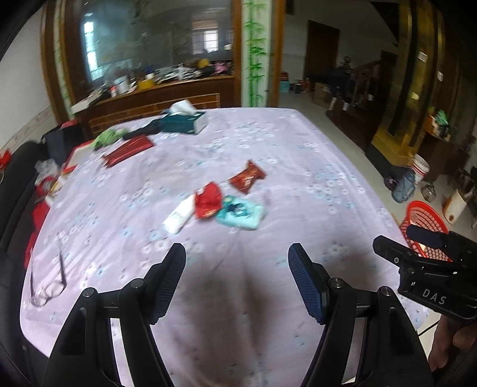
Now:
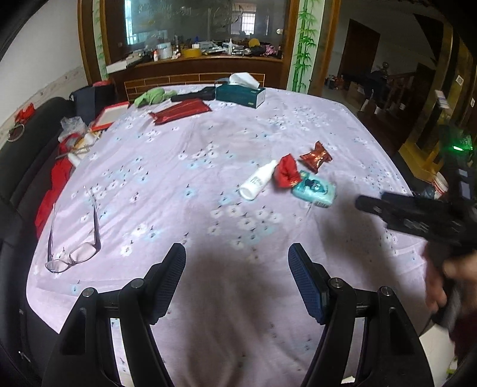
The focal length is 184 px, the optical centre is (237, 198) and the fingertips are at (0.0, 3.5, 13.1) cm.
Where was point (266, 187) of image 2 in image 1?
[192, 218]
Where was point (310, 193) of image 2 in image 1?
[232, 219]
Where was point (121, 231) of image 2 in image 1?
[80, 270]
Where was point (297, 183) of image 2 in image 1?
[217, 211]
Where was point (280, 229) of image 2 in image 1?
[202, 259]
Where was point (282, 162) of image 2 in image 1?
[204, 191]
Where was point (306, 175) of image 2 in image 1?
[232, 200]
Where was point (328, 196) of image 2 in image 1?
[253, 218]
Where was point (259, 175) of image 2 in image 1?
[179, 209]
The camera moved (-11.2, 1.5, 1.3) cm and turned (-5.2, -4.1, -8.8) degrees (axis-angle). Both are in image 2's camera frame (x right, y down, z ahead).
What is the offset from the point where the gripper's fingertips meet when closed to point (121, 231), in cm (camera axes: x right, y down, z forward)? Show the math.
In image 1: (80, 270)
Lens distortion: too large to triangulate
Estimated depth: about 24.8 cm
Right of the camera: about -18.5 cm
Down from the camera: about 5.4 cm
Offset = (right, down, depth) - fingertips = (-18.5, 5.4, 24.8) - (0.0, 3.5, 13.1) = (-18.5, 1.9, 11.7) cm
Would the fingertips close on that exact spot? no
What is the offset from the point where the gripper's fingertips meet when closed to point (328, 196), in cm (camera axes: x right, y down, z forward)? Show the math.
In image 1: (253, 218)
Lens distortion: too large to triangulate
Estimated depth: about 28.5 cm
Right of the camera: about 15.5 cm
Down from the camera: about -0.3 cm
Offset = (right, down, depth) - fingertips = (15.5, -0.3, 28.5) - (0.0, 3.5, 13.1) = (15.5, -3.8, 15.4) cm
Would the fingertips close on that exact spot? no
